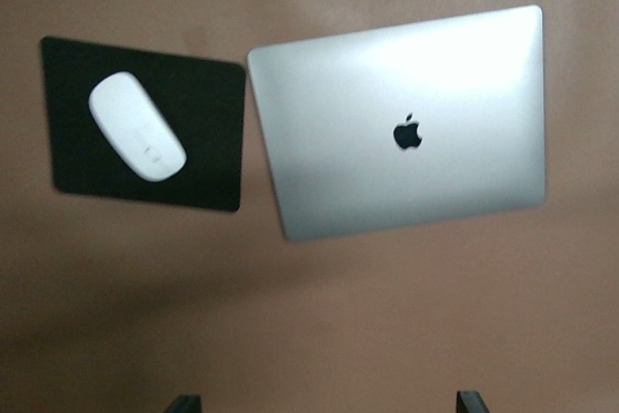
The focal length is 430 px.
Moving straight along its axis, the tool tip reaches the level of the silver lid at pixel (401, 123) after 31.4 centimetres.
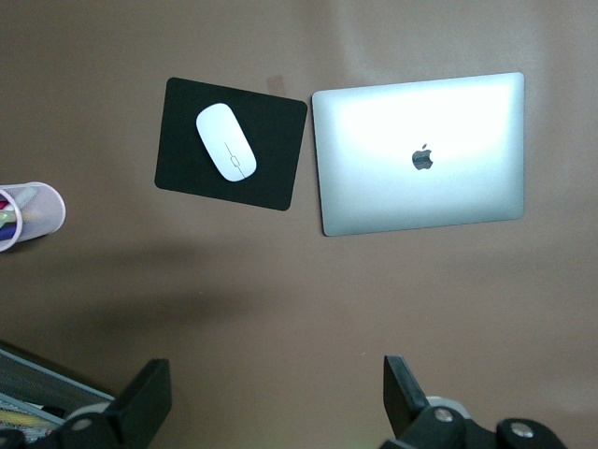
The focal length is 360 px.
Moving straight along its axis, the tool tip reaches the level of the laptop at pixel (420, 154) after 37.8 centimetres.
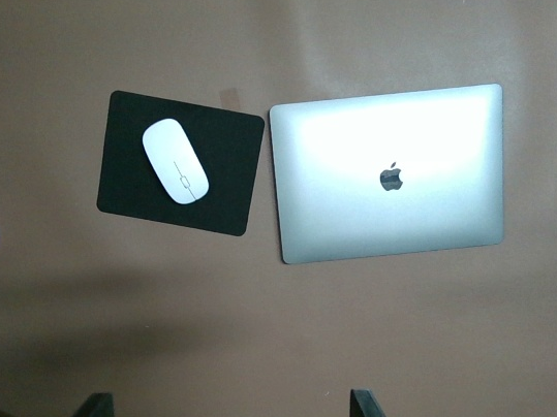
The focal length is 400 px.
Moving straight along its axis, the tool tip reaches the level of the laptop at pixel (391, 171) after 38.0 centimetres.
